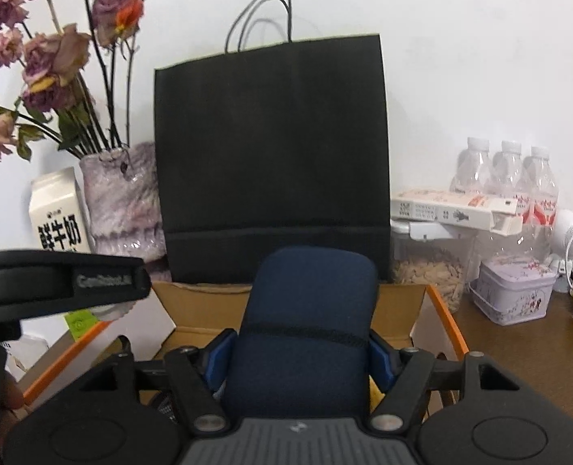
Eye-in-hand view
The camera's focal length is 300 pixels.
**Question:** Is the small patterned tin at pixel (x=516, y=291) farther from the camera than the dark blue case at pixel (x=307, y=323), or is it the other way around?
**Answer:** small patterned tin

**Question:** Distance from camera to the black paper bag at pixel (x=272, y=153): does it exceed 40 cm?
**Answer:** no

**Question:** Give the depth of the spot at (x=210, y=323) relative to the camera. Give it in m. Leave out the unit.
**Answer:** 0.345

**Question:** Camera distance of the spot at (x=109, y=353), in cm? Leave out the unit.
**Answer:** 24.7

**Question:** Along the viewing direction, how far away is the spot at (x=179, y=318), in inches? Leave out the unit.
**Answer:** 13.8

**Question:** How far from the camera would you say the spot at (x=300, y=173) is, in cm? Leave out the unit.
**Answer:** 29.7

